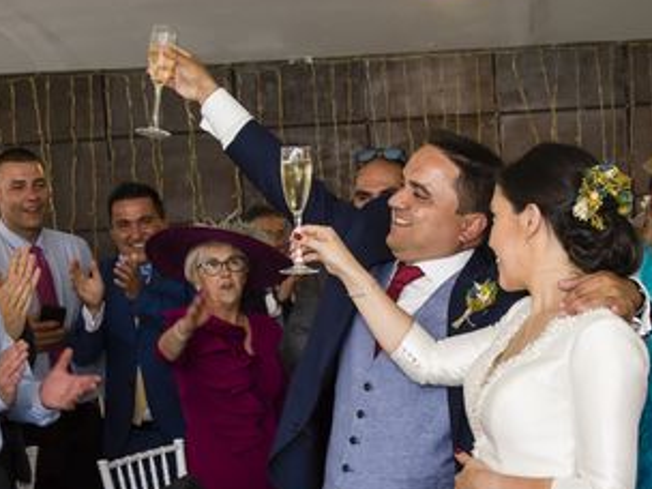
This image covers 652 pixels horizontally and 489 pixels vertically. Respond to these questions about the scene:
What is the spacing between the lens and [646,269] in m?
3.86

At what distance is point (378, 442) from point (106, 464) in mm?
1538

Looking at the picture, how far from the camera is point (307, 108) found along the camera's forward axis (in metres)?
8.32

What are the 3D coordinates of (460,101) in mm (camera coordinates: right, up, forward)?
(863, 915, 8272)

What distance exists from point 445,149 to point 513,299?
0.35m

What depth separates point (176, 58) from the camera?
2763 mm

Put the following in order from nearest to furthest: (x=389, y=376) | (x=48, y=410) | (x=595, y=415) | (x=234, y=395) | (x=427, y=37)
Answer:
(x=595, y=415), (x=389, y=376), (x=48, y=410), (x=234, y=395), (x=427, y=37)

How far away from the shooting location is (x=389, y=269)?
2.90 meters

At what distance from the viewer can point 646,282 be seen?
381cm

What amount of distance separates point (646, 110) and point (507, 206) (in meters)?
6.08

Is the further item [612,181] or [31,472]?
[31,472]

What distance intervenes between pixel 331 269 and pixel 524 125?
5.93m

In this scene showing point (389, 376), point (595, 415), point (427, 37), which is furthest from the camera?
point (427, 37)

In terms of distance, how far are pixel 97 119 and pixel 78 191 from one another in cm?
49

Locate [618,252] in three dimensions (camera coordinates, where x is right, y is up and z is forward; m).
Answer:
(0.52, -0.01, 2.27)

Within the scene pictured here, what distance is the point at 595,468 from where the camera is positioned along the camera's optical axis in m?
2.02

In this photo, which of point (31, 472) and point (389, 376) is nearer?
point (389, 376)

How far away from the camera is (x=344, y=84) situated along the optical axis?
8.31 meters

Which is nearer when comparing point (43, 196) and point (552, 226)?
point (552, 226)

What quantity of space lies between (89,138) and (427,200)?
20.1ft

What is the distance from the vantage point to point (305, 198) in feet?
8.47

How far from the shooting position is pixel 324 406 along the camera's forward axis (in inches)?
112

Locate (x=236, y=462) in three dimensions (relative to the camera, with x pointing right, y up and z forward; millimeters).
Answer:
(-291, -713, 4203)
